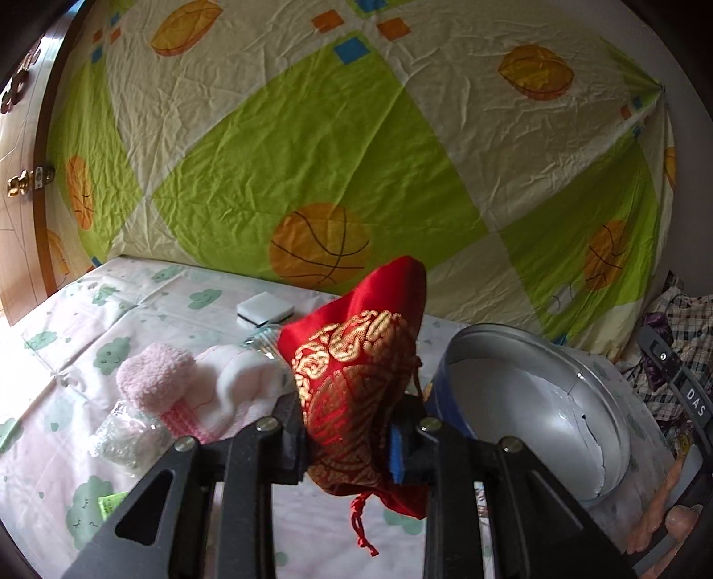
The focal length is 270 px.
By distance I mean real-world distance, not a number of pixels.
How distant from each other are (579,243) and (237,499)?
1.879ft

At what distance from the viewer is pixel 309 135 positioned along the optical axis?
0.991ft

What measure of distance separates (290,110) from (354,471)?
1.246 ft

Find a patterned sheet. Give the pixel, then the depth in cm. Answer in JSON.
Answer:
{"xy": [357, 155], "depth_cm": 31.4}

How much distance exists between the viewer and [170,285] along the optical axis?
14.88 inches

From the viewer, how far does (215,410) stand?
0.610 ft

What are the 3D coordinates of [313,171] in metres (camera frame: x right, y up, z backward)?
(-0.047, 0.175, -0.327)

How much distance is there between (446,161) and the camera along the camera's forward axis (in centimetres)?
30.9

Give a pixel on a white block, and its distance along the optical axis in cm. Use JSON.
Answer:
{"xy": [265, 309], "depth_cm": 33.1}

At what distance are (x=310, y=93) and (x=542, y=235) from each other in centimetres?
41.9

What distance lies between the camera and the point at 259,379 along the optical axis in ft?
0.664

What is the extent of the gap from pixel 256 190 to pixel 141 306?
0.775 ft

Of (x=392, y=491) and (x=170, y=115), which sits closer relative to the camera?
(x=392, y=491)

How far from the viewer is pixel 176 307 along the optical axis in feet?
1.085

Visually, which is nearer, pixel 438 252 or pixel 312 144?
pixel 312 144

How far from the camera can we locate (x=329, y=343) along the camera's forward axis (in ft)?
0.293

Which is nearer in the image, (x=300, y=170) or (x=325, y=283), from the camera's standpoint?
(x=300, y=170)

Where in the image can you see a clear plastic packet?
[125,439]

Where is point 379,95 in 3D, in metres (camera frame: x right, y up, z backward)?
(0.039, 0.267, -0.272)

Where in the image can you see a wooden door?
[20, 177]

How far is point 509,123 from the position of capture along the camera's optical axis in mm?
270

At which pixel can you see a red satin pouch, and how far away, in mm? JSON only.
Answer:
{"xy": [357, 379], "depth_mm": 81}
